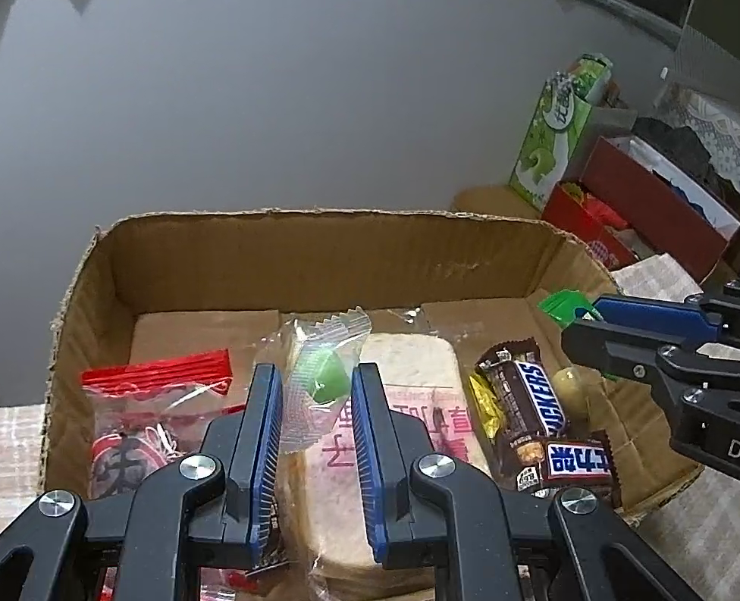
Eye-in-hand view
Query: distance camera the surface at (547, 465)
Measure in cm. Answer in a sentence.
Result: The camera is 16.5 cm from the surface at (547, 465).
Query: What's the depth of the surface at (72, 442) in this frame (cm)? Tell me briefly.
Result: About 13.3 cm.
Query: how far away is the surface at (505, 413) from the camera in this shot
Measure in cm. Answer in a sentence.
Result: It's 21.6 cm away.
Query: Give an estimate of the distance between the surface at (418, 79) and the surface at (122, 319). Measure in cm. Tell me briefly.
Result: Straight line: 57.1 cm.
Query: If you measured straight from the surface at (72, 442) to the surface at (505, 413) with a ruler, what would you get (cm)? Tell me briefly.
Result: 18.6 cm
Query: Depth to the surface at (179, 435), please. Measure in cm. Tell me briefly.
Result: Roughly 12.6 cm from the viewpoint.
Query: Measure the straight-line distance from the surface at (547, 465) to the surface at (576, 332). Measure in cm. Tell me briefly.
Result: About 5.3 cm.
